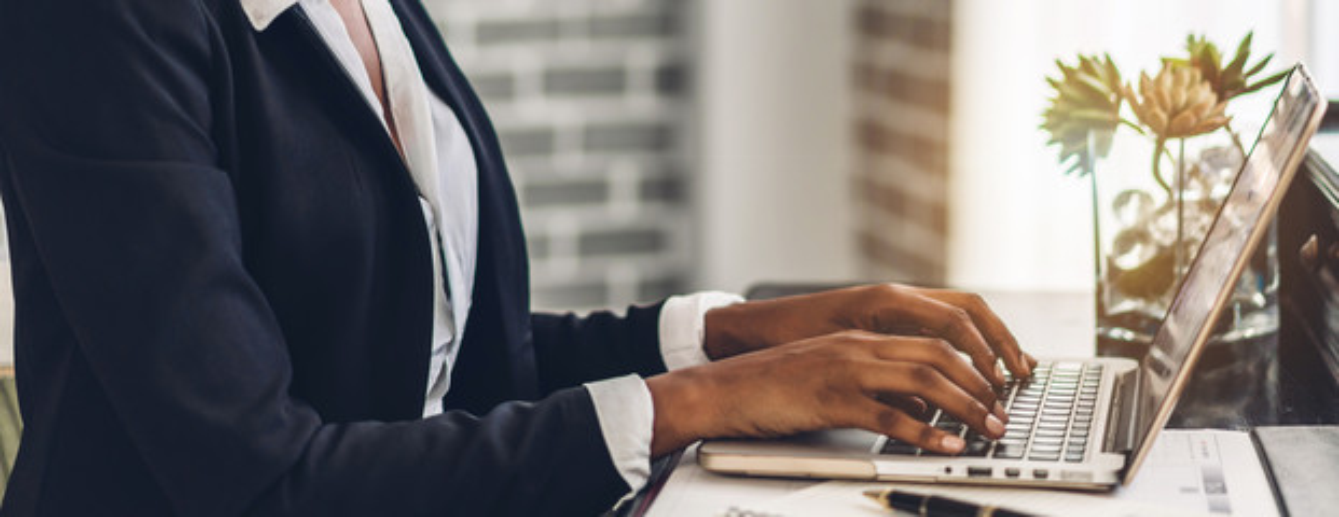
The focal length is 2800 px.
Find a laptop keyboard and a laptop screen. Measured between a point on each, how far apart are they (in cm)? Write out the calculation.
Laptop keyboard: pixel (1031, 416), depth ≈ 164.4 cm
Laptop screen: pixel (1223, 255), depth ≈ 161.7 cm
Difference across the image ≈ 14.3 cm
Depth difference = 164.4 - 161.7 = 2.7 cm
Straight-line distance = √(difference across the image² + depth difference²) = √(14.3² + 2.7²) = 14.6 cm
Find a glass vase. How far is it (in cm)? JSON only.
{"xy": [1167, 244], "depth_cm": 195.5}
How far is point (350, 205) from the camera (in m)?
1.63
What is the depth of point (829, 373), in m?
1.56
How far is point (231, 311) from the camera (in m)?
1.51
